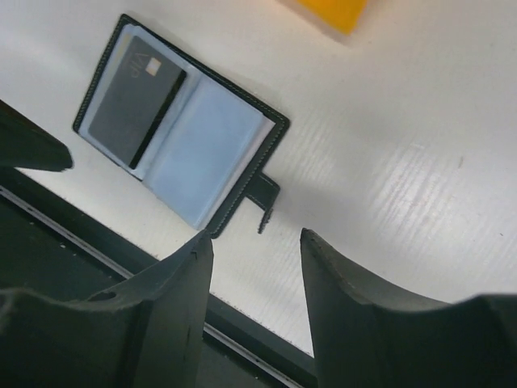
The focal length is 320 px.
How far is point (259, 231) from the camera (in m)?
0.23
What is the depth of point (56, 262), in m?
0.28
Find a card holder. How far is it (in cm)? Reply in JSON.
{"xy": [174, 163], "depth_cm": 23.5}
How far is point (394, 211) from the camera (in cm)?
20.3
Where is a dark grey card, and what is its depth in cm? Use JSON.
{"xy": [144, 86], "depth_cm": 23.0}
